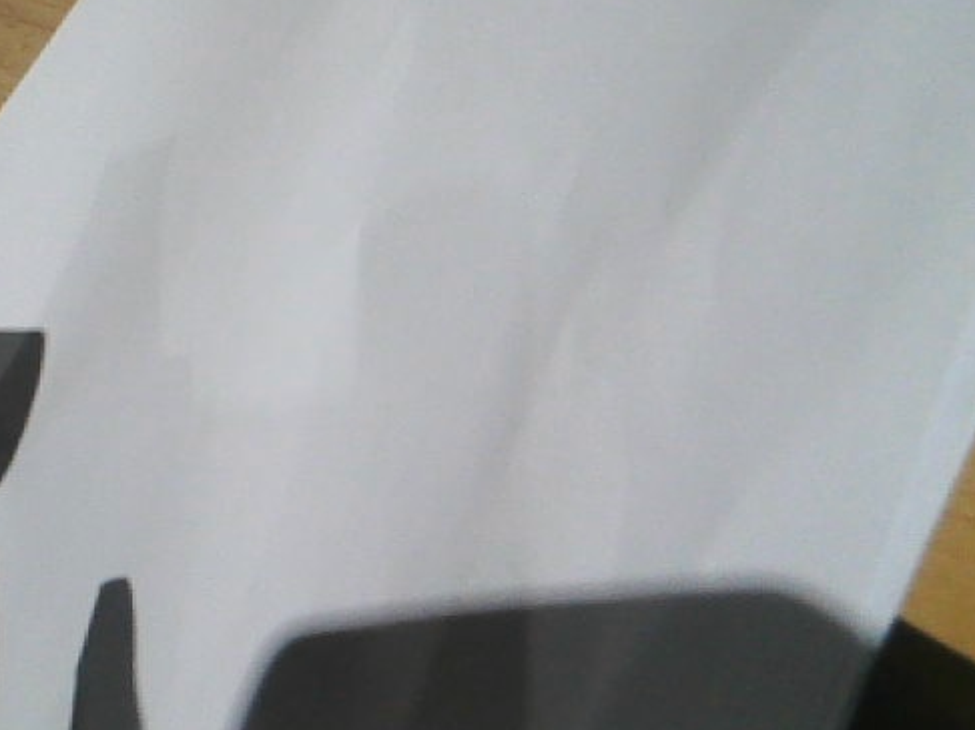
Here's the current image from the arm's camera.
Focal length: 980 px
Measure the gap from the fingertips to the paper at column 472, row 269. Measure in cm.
about 6.8 cm
